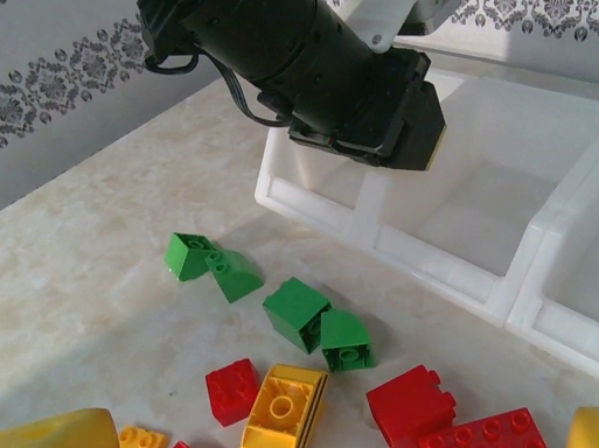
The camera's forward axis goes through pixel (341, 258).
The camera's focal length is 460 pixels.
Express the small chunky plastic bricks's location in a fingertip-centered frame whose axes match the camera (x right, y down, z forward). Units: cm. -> (-3.5, 5.3, 16.6)
